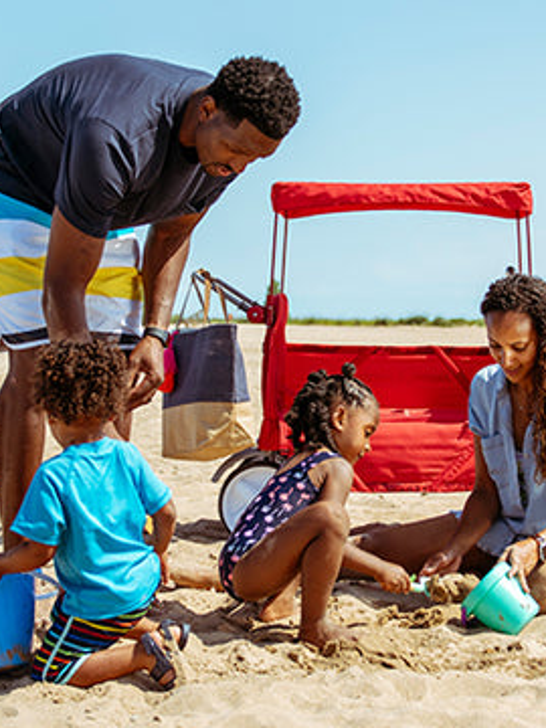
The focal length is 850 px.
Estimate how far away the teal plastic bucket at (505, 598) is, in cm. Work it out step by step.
Opposite edges: (511, 569), (462, 618)
Physical size ≈ 21.3 cm
Apparent size = √((511 − 462)² + (618 − 569)²) = 69 px
Depth = focal length × physical size ÷ apparent size = 850 × 21.3 ÷ 69 = 262.4 cm
